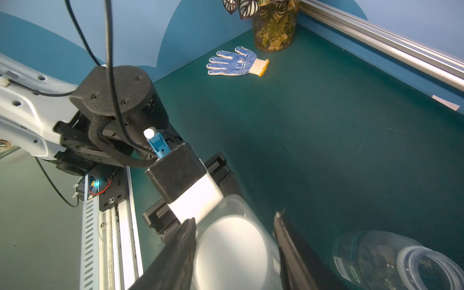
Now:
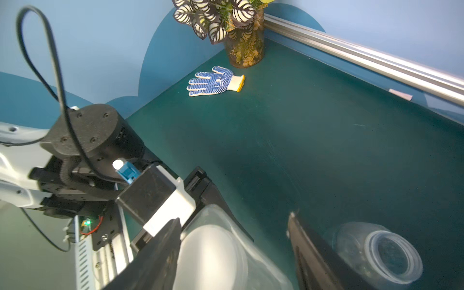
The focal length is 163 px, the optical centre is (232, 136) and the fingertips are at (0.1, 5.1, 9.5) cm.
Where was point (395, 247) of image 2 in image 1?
[438, 268]
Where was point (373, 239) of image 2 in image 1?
[412, 255]
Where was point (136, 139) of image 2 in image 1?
[162, 110]
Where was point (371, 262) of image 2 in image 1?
[403, 278]
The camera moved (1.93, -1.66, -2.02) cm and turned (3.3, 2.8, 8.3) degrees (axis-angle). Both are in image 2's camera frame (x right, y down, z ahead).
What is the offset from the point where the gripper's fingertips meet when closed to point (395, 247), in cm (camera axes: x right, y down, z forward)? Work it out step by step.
In image 1: (438, 268)
Lens distortion: small
With the camera's turn undone = (438, 268) rotated by (-3.3, -2.8, -8.3) degrees = (443, 245)
Shift in x = 443 - 395 = 48 px
Pixels from centre = 443 - 232 = 211 px
Depth = (focal length * move right - pixels from centre * move ahead) / shift = (163 * 1.93 - 211 * (-2.02)) / 48 = (314.59 - (-426.22)) / 48 = 740.81 / 48 = 15.4 cm
Right of the camera ~ 15.4 cm
Down from the camera ~ 9.9 cm
Offset = (right, down, depth) - fingertips = (15.4, 9.9, 15.4) - (0.1, 5.1, 9.5) = (15.3, 4.8, 5.9) cm
Would the fingertips close on that exact spot? no
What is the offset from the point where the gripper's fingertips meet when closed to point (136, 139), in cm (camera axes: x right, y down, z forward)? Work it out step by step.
In image 1: (162, 110)
Lens distortion: small, but non-square pixels can throw off triangulation
Depth by eye ~ 21.3 cm
Right of the camera = (x - centre x) * depth / focal length = (136 - 232) * 21.3 / 163 = -12.5 cm
Down from the camera = (y - centre y) * depth / focal length = (139 - 136) * 21.3 / 163 = 0.4 cm
Offset = (right, down, depth) - fingertips = (-12.5, 0.4, 21.3) - (0.1, 5.1, 9.5) = (-12.6, -4.7, 11.8) cm
Would the fingertips close on that exact spot? no
